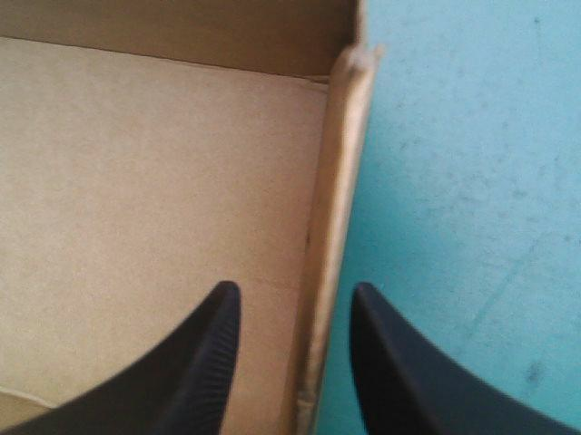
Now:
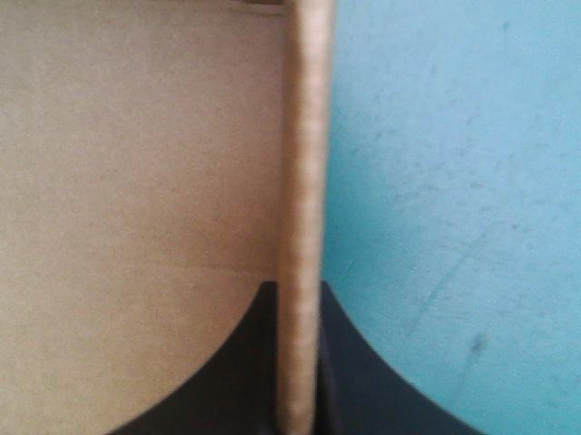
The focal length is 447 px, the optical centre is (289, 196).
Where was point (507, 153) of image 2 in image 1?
[550, 157]
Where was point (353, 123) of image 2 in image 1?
[376, 135]
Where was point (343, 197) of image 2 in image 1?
[370, 214]
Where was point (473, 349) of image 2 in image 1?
[529, 379]
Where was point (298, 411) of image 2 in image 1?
moved
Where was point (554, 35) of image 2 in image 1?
out of view
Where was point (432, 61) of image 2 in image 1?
[458, 62]
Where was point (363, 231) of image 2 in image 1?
[394, 251]
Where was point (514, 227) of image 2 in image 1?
[566, 238]
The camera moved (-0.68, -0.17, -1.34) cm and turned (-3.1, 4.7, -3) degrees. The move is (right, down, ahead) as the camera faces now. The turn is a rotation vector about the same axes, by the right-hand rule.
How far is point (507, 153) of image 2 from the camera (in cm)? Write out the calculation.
In image 1: (550, 157)
Lens distortion: small
With the camera's turn undone = (550, 157) rotated by (3.1, -4.7, 3) degrees = (506, 147)
Disparity in y = 147 - 153 = -6 px, too small to triangulate
Depth by eye ≈ 20.8 cm
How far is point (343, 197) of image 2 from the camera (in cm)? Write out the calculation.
In image 1: (370, 214)
Lens distortion: small
With the camera's turn undone = (370, 214) rotated by (3.1, -4.7, 3) degrees = (332, 193)
Disparity in x = 332 - 343 = -11 px
Pixels from centre = 332 - 289 = 43 px
Depth = (focal length * move right - pixels from centre * move ahead) / disparity = (447 * (-0.68) - 43 * (-1.34)) / (-11) = (-303.96 - (-57.62)) / (-11) = -246.34 / (-11) = 22.4 cm
